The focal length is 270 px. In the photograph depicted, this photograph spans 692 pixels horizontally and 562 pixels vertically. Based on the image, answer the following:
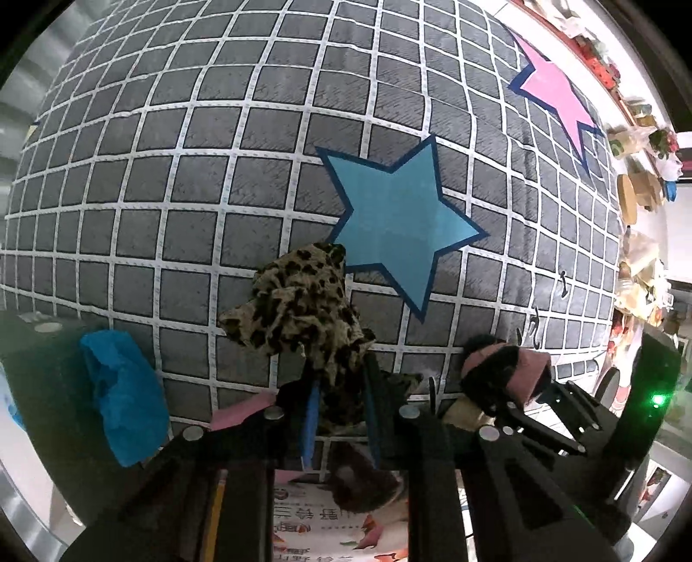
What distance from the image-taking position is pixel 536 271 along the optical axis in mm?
194

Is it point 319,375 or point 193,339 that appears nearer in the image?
point 319,375

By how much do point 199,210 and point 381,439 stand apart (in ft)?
0.525

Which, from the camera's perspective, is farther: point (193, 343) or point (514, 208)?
point (514, 208)

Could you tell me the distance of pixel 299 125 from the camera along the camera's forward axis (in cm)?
14.9

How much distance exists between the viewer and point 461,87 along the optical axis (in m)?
0.161

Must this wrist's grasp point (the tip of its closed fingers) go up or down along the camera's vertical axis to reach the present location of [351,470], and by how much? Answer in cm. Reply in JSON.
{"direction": "down", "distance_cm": 8.5}

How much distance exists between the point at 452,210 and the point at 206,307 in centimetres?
18.2

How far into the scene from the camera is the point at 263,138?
0.147 m

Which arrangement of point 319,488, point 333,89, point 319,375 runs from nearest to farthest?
point 319,375 → point 333,89 → point 319,488

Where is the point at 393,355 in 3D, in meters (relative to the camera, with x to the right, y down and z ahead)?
(0.038, 0.043, 0.180)

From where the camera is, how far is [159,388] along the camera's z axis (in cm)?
13.9

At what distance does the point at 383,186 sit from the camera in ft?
0.538

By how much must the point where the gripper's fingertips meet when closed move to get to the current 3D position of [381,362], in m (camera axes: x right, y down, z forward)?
(0.029, 0.012, 0.049)

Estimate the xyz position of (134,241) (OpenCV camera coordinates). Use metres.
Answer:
(-0.141, -0.036, 0.139)

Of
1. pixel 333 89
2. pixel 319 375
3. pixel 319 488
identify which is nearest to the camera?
pixel 319 375

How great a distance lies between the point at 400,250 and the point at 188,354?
16.0 cm

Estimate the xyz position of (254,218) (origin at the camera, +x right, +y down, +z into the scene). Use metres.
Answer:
(-0.052, -0.047, 0.154)

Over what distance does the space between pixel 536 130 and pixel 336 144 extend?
0.711 feet

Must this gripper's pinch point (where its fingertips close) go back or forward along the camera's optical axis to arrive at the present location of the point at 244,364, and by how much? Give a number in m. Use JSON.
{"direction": "forward", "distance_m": 0.033}

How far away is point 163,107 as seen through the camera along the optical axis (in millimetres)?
127

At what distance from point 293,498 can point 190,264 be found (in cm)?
18.8

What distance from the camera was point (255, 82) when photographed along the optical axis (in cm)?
13.7

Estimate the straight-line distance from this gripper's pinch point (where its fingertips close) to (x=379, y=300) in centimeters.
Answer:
5.9

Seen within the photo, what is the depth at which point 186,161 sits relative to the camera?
139 mm

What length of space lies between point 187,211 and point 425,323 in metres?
0.179
